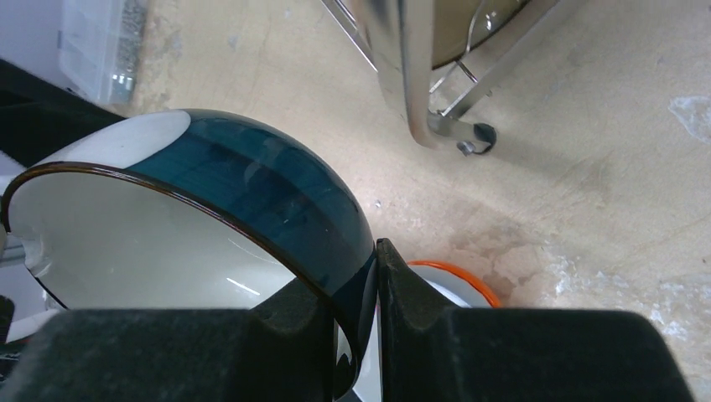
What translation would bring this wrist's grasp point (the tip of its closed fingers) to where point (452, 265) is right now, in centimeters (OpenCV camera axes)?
(7.2, 3.1, 13.6)

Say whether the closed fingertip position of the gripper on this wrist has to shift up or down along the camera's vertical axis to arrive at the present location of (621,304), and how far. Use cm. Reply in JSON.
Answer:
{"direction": "down", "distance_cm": 5.0}

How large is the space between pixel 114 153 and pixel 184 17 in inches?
17.94

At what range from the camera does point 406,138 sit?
310 mm

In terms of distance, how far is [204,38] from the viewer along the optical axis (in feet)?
1.412

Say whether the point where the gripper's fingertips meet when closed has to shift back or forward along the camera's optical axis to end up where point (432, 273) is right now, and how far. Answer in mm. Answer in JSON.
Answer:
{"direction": "forward", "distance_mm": 85}

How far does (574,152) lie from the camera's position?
24.5cm

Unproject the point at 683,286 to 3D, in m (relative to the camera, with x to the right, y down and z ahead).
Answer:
(0.199, 0.049, 0.223)

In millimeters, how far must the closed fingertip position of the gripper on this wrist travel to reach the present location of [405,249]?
180

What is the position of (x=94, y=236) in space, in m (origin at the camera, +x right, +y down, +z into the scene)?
(-0.095, 0.010, 0.127)

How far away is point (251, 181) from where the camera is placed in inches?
3.38

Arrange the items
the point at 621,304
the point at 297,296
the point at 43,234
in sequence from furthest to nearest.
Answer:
the point at 621,304 → the point at 43,234 → the point at 297,296

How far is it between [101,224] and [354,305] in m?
0.098

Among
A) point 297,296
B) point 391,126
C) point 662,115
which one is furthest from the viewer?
point 391,126

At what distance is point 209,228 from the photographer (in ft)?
0.501

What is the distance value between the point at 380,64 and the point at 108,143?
0.260ft

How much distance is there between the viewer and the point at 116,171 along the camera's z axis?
0.253 ft

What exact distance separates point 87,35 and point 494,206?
576 millimetres

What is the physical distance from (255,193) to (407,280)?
0.149 ft

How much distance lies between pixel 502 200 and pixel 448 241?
0.056 metres

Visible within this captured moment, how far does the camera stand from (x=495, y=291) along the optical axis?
286mm

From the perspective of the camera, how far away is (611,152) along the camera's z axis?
0.234m

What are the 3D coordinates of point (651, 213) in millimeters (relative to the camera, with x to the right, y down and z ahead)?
(182, 4, 227)

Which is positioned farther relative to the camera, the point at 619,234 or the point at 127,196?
the point at 619,234

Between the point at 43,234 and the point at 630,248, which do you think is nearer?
the point at 43,234

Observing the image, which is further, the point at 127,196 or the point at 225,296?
the point at 225,296

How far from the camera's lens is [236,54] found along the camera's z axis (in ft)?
1.329
